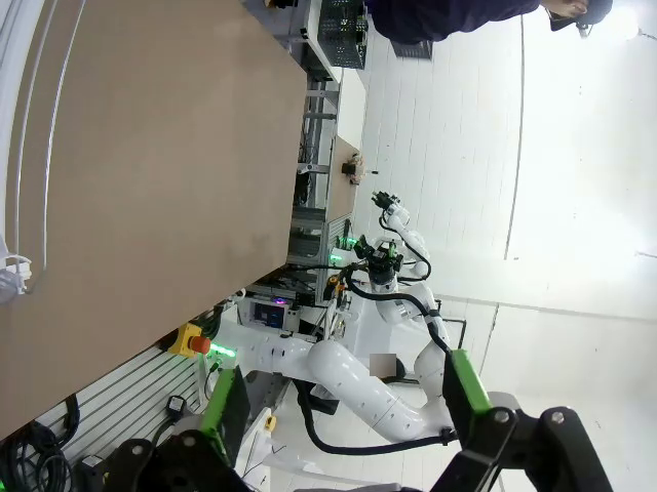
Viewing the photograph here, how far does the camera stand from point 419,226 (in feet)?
14.747

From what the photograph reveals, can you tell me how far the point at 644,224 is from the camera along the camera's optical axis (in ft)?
11.981

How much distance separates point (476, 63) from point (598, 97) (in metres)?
1.718

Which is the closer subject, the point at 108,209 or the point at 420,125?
the point at 108,209

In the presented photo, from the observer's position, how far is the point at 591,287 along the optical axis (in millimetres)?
3984

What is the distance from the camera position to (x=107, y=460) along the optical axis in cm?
56.7

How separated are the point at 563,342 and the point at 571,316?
1.217ft

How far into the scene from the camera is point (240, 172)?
0.735 metres

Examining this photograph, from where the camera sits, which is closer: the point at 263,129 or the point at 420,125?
the point at 263,129

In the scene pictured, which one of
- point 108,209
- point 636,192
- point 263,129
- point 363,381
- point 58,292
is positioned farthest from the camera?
point 636,192

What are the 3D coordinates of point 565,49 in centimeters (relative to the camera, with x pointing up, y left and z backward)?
(284.1, -301.4, -362.9)

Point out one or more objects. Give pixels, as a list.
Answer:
- dispenser [20, 154]

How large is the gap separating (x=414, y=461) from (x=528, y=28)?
5.359 meters

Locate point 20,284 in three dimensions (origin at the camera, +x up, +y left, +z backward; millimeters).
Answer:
(-17, 273, -238)

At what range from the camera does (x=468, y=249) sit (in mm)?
4384

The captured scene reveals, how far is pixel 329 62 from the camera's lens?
4.430ft

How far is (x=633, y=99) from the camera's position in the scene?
3.409 m

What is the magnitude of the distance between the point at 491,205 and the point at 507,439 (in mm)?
4586
